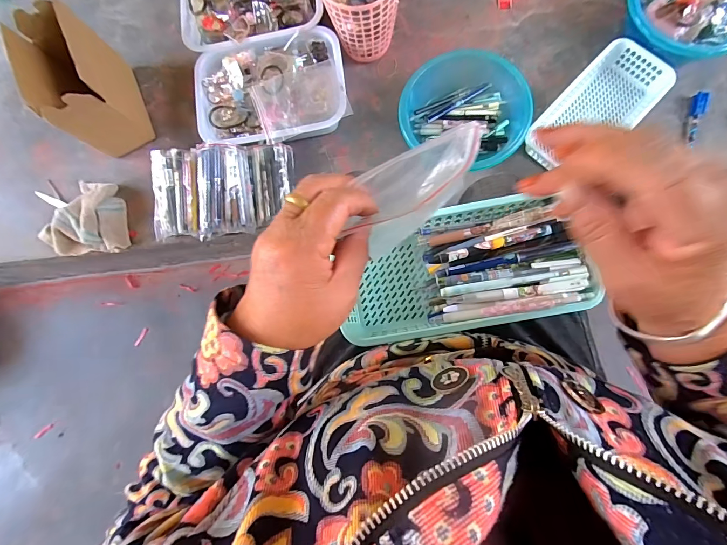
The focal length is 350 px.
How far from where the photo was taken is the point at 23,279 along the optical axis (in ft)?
2.834

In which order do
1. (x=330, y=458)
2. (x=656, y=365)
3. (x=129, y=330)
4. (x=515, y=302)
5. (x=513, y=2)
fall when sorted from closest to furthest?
(x=330, y=458) → (x=656, y=365) → (x=515, y=302) → (x=513, y=2) → (x=129, y=330)

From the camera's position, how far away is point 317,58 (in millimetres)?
673

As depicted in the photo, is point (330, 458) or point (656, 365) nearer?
point (330, 458)

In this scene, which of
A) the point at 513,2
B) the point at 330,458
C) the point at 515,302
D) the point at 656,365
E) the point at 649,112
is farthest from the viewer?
the point at 513,2

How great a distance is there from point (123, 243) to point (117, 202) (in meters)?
0.090

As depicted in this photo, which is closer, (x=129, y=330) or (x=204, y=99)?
(x=204, y=99)

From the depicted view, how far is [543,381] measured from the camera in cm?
19.8

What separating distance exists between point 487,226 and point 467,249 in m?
0.036

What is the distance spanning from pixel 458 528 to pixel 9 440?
49.24 inches

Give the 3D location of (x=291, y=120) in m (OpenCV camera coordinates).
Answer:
(-0.134, -0.283, 0.652)

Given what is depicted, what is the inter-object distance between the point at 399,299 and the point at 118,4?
3.294ft

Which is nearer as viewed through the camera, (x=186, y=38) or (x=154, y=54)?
(x=186, y=38)

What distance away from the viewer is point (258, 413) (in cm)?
22.0

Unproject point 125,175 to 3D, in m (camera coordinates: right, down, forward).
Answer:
(-0.515, -0.209, 0.758)

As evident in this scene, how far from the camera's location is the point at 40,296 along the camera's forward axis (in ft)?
3.016

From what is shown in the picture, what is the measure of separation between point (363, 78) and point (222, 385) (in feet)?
2.321

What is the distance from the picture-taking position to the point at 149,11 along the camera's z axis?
814mm

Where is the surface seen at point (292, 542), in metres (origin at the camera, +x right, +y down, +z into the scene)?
(-0.034, 0.129, 0.168)

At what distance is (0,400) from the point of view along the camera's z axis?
35.11 inches

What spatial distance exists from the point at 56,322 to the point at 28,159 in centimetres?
41.6

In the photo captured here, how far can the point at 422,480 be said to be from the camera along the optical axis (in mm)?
126

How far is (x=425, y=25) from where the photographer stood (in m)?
0.762
